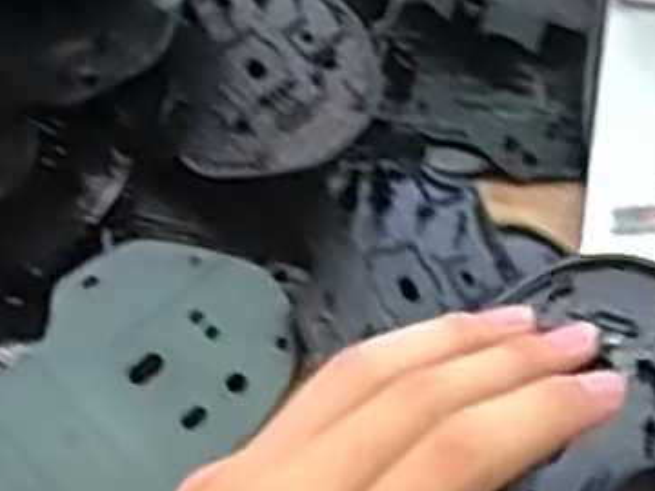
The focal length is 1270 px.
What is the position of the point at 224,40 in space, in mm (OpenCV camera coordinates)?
(-36, -73, 457)

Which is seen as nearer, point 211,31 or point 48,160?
point 48,160

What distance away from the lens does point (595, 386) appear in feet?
0.966

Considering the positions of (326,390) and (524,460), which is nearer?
(524,460)

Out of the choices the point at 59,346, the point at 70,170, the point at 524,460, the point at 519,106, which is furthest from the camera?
the point at 519,106

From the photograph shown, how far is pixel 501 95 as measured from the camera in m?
0.482

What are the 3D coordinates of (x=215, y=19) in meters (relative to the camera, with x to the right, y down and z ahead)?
(-0.040, -0.082, 0.464)

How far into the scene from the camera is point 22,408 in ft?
1.216

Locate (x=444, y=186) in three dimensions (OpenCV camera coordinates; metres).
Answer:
(0.042, -0.021, 0.448)

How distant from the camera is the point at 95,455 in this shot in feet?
1.209

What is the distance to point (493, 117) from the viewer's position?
47.3cm

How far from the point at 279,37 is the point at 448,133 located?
7.0cm

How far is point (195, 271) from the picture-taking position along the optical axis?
0.413 m

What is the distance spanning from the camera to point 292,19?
17.85 inches

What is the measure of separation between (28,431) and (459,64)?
0.719 feet

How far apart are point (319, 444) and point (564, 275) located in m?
0.105

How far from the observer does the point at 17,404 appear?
371 millimetres

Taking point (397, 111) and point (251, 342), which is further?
point (397, 111)

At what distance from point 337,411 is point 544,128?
0.204 meters

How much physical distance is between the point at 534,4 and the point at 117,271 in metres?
0.188

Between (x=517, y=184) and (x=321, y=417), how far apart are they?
18.3 centimetres

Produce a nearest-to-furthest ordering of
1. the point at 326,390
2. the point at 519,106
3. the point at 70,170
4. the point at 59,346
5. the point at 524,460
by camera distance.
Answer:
the point at 524,460, the point at 326,390, the point at 59,346, the point at 70,170, the point at 519,106

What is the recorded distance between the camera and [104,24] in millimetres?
437
